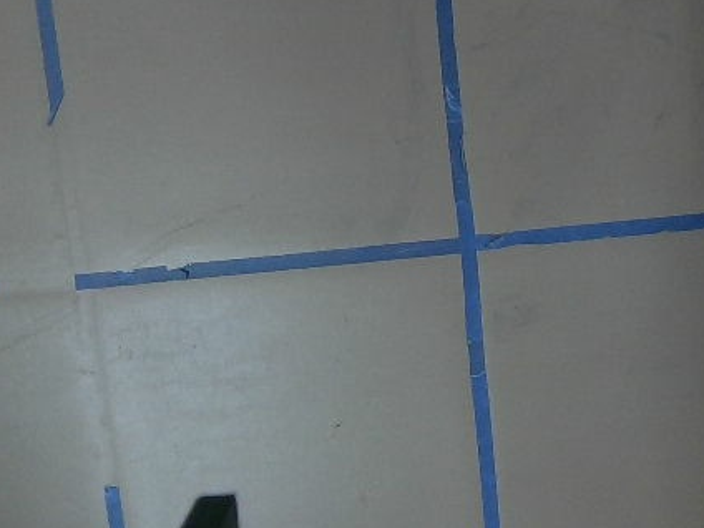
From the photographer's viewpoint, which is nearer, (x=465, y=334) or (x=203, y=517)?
(x=203, y=517)

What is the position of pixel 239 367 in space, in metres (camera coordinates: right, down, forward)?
(-0.071, 0.066, 0.507)

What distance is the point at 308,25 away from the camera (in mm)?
468

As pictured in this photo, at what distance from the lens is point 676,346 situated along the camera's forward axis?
0.477 m

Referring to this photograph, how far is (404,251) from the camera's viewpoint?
485mm

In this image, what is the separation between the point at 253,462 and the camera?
0.516m

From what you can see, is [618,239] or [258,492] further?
[258,492]

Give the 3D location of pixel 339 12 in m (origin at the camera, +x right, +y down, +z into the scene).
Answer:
(-0.008, -0.153, 0.465)

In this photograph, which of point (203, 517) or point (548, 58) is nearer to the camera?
point (203, 517)

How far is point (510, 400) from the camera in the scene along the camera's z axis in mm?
493

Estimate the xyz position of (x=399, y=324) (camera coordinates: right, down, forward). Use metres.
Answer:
(0.030, 0.038, 0.492)

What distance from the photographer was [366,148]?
0.477 metres

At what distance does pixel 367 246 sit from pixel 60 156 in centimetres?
20.0

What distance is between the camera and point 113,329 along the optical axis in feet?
1.675

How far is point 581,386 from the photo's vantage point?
0.487 m

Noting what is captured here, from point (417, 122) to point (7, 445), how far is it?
1.118 ft

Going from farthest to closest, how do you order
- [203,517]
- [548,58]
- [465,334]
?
[465,334]
[548,58]
[203,517]

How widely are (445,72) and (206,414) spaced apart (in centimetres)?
26.6

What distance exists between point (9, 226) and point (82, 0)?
14.9 centimetres

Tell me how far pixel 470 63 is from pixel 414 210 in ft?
0.315

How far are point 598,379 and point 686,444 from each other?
0.072 m

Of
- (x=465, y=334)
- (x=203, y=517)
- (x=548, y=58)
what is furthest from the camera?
(x=465, y=334)

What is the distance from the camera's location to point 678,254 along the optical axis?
468 millimetres
